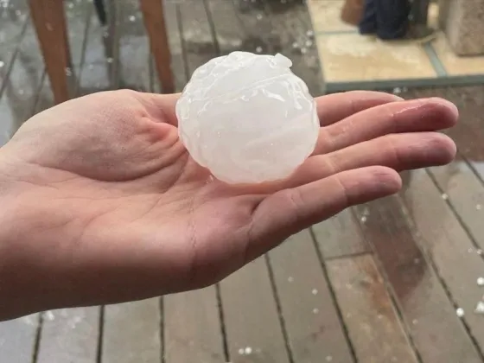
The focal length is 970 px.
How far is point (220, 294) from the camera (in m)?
0.548
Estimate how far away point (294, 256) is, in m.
0.572
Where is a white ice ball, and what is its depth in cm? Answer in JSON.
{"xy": [247, 117], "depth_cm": 40.1}
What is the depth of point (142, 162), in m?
0.429
